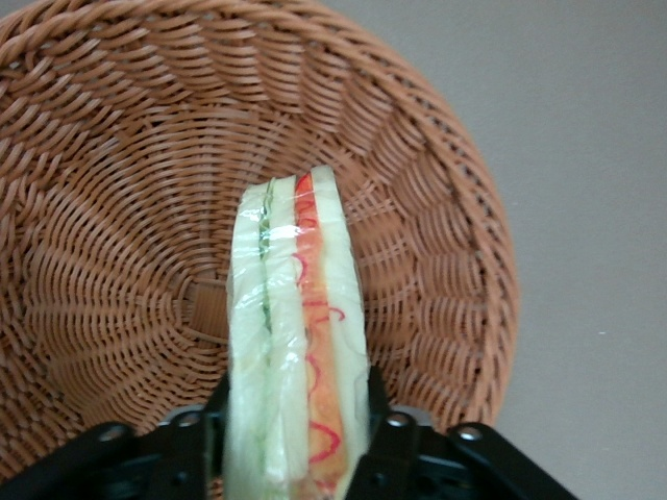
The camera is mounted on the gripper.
Determine whether pixel (513, 340) is positioned farther from the camera than pixel (166, 252).
no
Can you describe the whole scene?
A round woven basket sits on a plain grey surface. In front of it, two black gripper fingers hold a sandwich in clear wrapping, with pale bread and layers of green and orange-red filling.
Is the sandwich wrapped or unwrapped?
Wrapped in clear plastic
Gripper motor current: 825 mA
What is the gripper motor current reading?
The gripper motor current is 825 mA.
Estimate the camera's range to the sandwich at pixel (297, 313). Measure in centimeters. Roughly is fine. Number only.
14
From the camera, how far is the basket at pixel (124, 208) in centimeters? Roughly is fine. Number only.
22
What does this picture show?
A black gripper is holding a plastic-wrapped sandwich over a round brown wicker basket.
